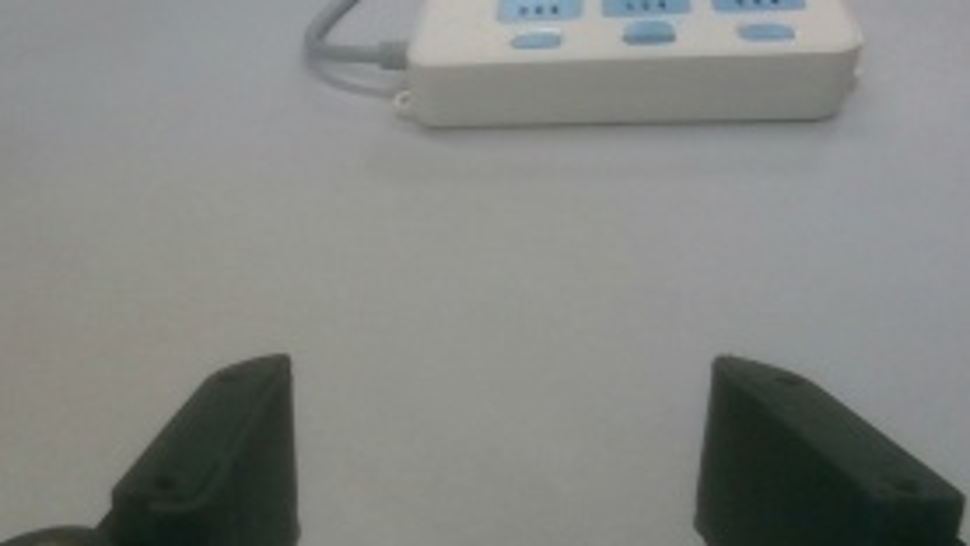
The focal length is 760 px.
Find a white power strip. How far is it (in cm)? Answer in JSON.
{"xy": [688, 47], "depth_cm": 27.6}
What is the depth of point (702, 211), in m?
0.26
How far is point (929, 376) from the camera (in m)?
0.20
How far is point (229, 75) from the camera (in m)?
0.36
